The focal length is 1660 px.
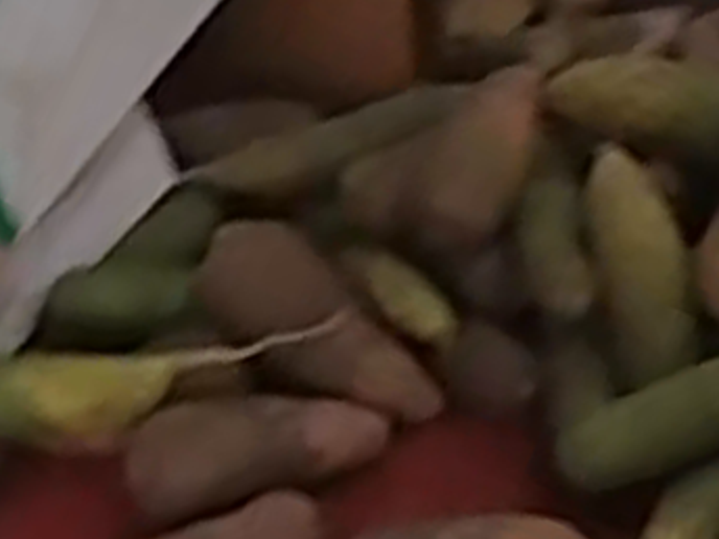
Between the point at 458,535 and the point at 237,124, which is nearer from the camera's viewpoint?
the point at 458,535

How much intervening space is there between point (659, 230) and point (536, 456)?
6.63 inches

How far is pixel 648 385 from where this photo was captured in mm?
1017

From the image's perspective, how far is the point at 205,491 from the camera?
40.71 inches

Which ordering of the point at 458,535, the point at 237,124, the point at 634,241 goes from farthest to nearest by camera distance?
the point at 237,124, the point at 634,241, the point at 458,535

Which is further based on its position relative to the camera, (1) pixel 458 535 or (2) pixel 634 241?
(2) pixel 634 241

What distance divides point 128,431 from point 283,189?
0.252 meters

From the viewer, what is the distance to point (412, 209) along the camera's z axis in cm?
109.5

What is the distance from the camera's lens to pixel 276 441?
1.037 metres

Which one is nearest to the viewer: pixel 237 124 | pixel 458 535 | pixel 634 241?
pixel 458 535

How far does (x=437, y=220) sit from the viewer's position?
1097 mm

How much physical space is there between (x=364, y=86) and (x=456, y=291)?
25.3cm

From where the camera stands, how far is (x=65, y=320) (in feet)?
3.737

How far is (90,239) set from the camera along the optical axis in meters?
1.187

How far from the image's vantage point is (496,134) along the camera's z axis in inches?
42.91

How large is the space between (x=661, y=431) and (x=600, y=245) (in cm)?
13.5

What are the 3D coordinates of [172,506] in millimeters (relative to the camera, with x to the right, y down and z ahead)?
(-116, 148, 1041)

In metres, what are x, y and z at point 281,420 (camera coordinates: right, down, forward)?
(-0.049, 0.095, 1.041)

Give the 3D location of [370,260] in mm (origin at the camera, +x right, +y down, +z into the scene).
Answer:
(8, -7, 1175)

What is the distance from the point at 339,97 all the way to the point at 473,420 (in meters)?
0.364

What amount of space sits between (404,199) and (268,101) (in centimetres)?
28.0

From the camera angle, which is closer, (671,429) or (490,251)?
(671,429)

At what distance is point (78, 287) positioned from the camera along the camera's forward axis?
1.172 meters
